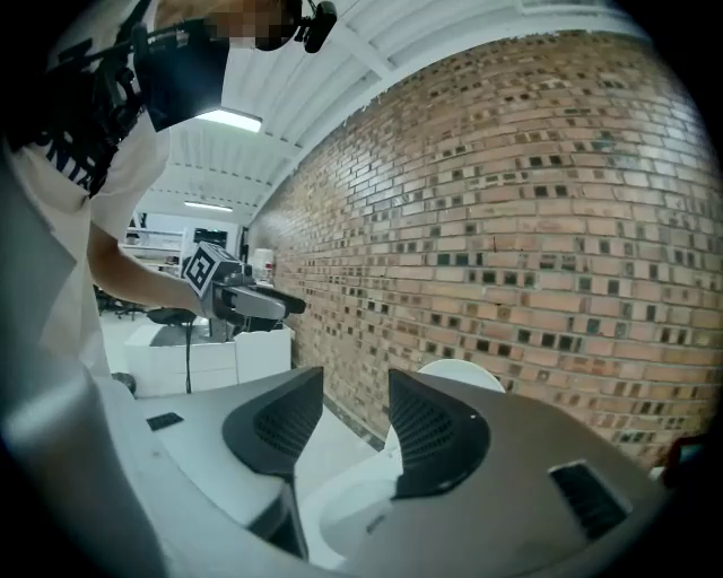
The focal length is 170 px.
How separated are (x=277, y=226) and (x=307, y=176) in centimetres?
93.4

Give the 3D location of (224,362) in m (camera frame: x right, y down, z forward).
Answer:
(-1.042, 0.623, 1.085)

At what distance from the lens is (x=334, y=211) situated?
1.206 metres

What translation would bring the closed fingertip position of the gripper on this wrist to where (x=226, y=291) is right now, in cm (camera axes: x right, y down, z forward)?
(-18.4, -4.3, 11.1)

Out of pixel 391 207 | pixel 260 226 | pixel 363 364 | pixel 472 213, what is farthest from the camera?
pixel 260 226

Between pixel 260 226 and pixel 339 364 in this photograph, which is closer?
pixel 339 364

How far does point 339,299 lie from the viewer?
1115mm

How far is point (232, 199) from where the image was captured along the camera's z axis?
11.769ft

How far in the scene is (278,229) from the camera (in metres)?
2.210

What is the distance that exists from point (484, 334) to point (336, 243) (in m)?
1.012

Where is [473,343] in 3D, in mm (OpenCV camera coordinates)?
(437, 217, 533)

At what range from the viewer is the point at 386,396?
79.6cm

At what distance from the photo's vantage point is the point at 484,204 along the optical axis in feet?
1.675

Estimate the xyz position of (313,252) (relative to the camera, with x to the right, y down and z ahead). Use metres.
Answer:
(-0.355, -0.279, 1.411)

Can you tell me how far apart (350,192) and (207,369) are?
171.0cm

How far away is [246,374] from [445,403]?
1.663 meters

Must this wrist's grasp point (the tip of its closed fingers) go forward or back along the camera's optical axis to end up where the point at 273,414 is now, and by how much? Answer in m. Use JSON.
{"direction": "back", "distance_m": 0.042}

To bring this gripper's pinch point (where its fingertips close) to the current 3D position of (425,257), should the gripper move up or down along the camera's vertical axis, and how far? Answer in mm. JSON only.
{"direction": "up", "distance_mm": 169}

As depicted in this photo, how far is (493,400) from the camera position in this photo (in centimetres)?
5.4

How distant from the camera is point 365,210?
97.3cm

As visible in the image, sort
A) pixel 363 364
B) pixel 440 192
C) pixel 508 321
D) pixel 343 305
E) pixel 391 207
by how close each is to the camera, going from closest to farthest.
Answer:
1. pixel 508 321
2. pixel 440 192
3. pixel 391 207
4. pixel 363 364
5. pixel 343 305

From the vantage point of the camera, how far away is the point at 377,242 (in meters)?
0.892

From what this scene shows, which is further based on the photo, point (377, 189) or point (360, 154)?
point (360, 154)

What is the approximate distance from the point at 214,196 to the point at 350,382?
5.120 metres

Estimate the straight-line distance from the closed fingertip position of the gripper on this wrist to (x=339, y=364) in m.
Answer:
1.107

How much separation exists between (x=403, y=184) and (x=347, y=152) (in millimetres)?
711
